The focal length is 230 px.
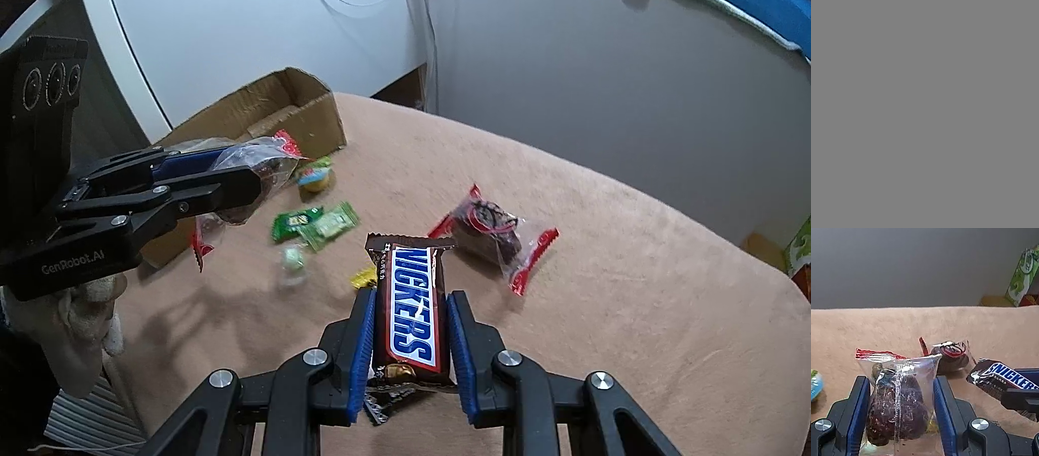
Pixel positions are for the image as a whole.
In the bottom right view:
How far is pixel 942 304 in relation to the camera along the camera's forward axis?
930 mm

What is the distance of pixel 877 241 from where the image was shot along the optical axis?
65.0 cm

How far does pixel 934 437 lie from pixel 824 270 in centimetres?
69.1

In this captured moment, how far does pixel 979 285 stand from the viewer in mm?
930

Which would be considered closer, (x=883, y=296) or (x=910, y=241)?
(x=910, y=241)

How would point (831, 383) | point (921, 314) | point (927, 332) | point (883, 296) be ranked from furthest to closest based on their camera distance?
point (883, 296)
point (921, 314)
point (927, 332)
point (831, 383)

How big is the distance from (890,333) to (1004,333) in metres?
0.194

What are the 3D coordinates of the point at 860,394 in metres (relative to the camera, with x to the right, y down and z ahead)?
(-0.030, 0.025, 0.101)

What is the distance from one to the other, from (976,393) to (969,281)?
71.7cm

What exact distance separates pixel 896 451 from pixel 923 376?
0.041 meters

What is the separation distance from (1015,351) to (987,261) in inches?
24.84

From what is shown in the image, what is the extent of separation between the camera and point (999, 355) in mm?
322

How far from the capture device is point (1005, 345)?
13.47 inches

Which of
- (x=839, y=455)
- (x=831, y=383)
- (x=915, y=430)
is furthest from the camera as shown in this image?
(x=831, y=383)

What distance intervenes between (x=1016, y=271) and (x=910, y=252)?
531mm

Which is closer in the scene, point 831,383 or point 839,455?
point 839,455

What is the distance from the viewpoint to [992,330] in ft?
1.190

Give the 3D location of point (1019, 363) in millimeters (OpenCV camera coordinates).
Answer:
(143, 34, 319)

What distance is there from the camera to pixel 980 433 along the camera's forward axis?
7.7 centimetres

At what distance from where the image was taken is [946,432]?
8.5 centimetres

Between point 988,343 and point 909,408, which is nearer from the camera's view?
point 909,408

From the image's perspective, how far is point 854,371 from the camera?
0.241 m

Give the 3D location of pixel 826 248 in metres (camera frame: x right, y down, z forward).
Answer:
(-0.300, -0.287, 0.601)
